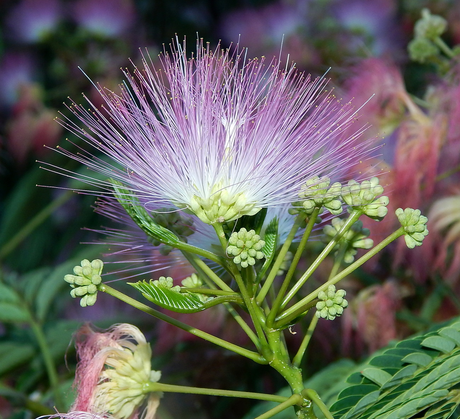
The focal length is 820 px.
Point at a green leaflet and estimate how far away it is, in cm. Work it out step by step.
Position in the image: (179, 297)
Opposite edges: (128, 282), (242, 303)
Span in the image = sqrt((242 - 128)^2 + (303 - 282)^2) = 116 px
Real span ≈ 1.7 cm
Depth = focal length * real span / span in the image = 820 * 1.7 / 116 = 12.0 cm
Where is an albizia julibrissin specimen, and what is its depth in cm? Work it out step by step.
Position in the image: (217, 132)
Opposite edges: (63, 122), (362, 132)
Span in the image = sqrt((362 - 63)^2 + (132 - 122)^2) = 299 px
Real span ≈ 4.9 cm
Depth = focal length * real span / span in the image = 820 * 4.9 / 299 = 13.4 cm
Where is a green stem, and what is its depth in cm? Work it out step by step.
Position in the image: (182, 325)
Opposite edges: (97, 286), (267, 362)
Span in the image = sqrt((267 - 97)^2 + (362 - 286)^2) = 186 px
Real span ≈ 2.8 cm
Depth = focal length * real span / span in the image = 820 * 2.8 / 186 = 12.3 cm
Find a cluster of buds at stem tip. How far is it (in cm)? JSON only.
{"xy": [349, 237], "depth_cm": 13.7}
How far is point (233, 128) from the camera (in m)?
0.135
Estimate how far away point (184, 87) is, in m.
0.135
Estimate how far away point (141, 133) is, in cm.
13.6
